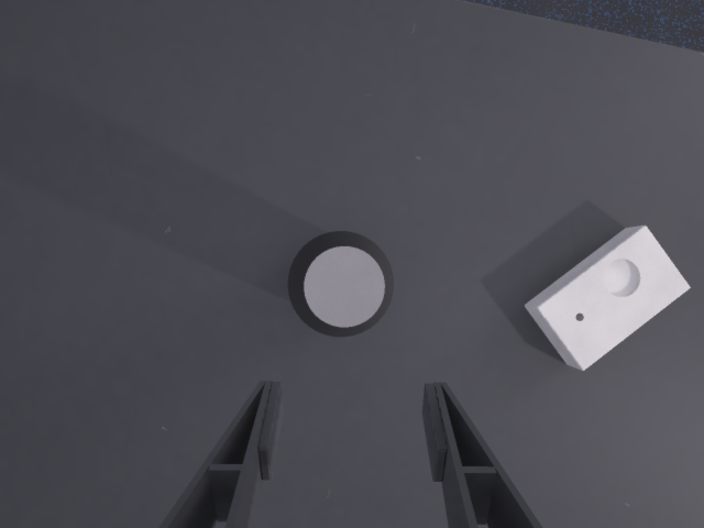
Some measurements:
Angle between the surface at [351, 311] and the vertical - 90°
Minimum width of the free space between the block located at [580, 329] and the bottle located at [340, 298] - 9.6 centimetres
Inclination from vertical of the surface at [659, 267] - 90°
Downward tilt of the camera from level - 87°
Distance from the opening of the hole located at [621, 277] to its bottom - 0.3 centimetres
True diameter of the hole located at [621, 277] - 2.3 centimetres
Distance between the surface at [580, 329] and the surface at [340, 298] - 18.2 centimetres
